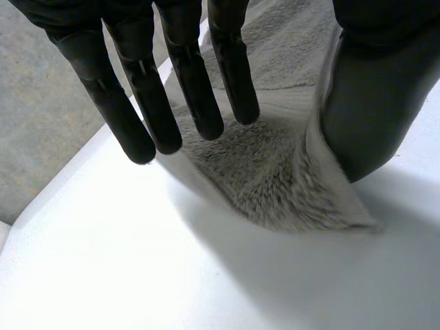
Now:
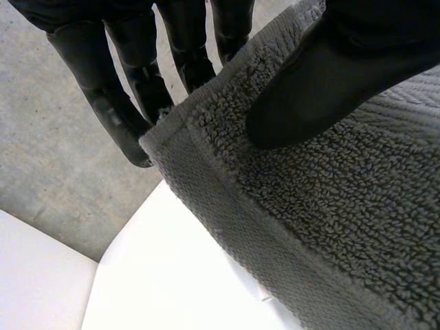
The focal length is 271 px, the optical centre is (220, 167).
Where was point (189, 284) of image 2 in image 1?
[70, 223]
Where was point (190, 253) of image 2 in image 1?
[74, 207]
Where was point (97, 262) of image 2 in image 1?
[10, 225]
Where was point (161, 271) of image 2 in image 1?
[56, 220]
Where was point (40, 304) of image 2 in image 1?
out of view
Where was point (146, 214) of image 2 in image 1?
[54, 185]
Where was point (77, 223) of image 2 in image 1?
out of view
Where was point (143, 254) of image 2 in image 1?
[47, 212]
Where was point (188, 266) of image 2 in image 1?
[72, 214]
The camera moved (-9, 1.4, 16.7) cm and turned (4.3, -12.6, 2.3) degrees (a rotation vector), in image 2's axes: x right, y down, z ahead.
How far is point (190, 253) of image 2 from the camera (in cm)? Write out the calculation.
In image 1: (74, 207)
Lens distortion: small
Corrected for the turn = (74, 207) rotated by (-4.3, 12.6, -2.3) degrees = (144, 228)
Shift in x = 144 − 190 = -46 px
Pixels from centre = 144 − 220 = -76 px
Depth = (focal length × move right − pixels from centre × move ahead) / shift = (271 × (-9) − (-76) × 16.7) / (-46) = (-2439 − (-1269.2)) / (-46) = -1169.8 / (-46) = 25.4 cm
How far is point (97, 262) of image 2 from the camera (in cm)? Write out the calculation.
In image 1: (10, 225)
Lens distortion: small
Corrected for the turn = (10, 225) rotated by (-4.3, 12.6, -2.3) degrees = (92, 244)
Shift in y = 244 − 262 = -18 px
Pixels from centre = 244 − 167 = 77 px
Depth = (focal length × move down − pixels from centre × move ahead) / shift = (271 × 1.4 − 77 × 16.7) / (-18) = (379.4 − 1285.9) / (-18) = -906.5 / (-18) = 50.4 cm
